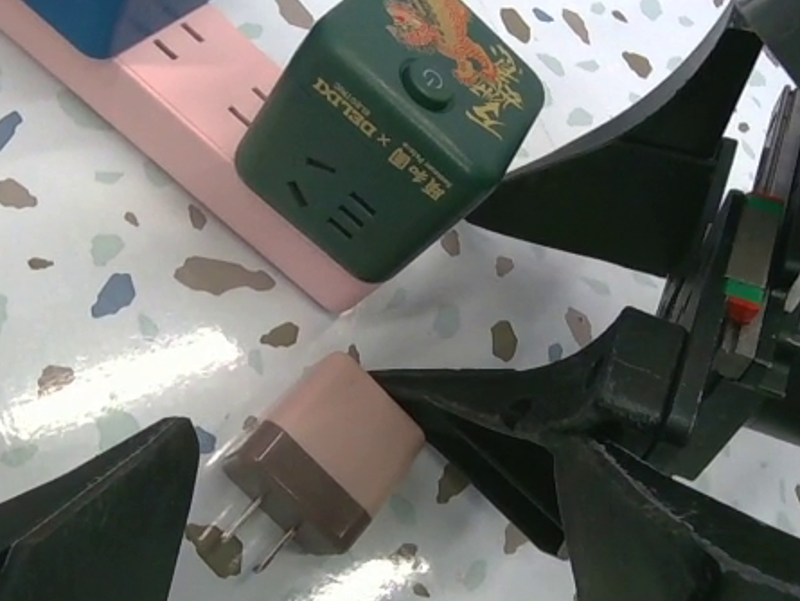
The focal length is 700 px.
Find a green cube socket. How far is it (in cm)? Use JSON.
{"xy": [391, 112], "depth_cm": 16.1}
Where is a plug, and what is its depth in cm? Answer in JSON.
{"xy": [319, 472], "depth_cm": 19.0}
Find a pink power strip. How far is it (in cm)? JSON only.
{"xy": [166, 76], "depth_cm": 19.9}
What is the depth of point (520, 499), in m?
0.20
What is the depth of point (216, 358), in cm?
21.4
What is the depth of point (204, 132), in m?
0.20
